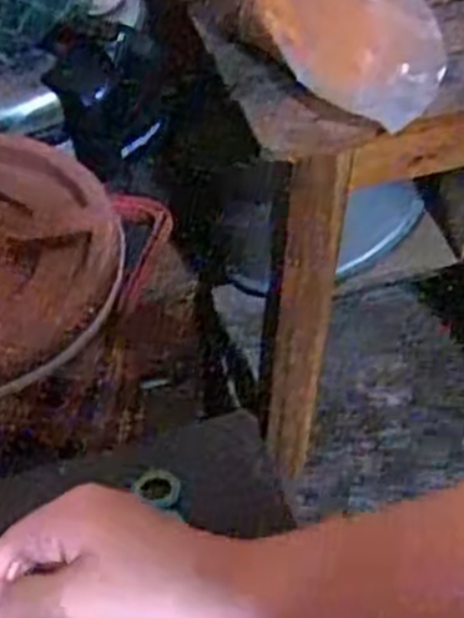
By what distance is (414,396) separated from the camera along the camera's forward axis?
1.607 m

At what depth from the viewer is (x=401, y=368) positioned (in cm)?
160.0

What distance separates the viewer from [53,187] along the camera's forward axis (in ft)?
2.740

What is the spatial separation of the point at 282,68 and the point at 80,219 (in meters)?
0.278

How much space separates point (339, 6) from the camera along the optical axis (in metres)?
0.818

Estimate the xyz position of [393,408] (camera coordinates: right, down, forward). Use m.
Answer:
(0.260, 0.160, 1.603)

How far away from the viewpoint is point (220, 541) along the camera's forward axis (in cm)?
41.0

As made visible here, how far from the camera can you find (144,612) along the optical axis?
1.286ft

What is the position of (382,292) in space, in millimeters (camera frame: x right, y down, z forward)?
(230, -26, 1513)

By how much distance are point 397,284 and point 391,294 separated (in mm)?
23

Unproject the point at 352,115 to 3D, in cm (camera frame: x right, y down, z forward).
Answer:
(11.2, -18.1, 91.0)

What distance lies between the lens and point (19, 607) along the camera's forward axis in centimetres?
40.8

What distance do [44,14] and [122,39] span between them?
8.6cm

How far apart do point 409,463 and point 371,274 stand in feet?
1.038

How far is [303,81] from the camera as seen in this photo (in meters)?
0.934

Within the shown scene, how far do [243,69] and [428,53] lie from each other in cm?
19.2

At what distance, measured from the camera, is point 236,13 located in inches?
38.43

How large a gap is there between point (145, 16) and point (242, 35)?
143 millimetres
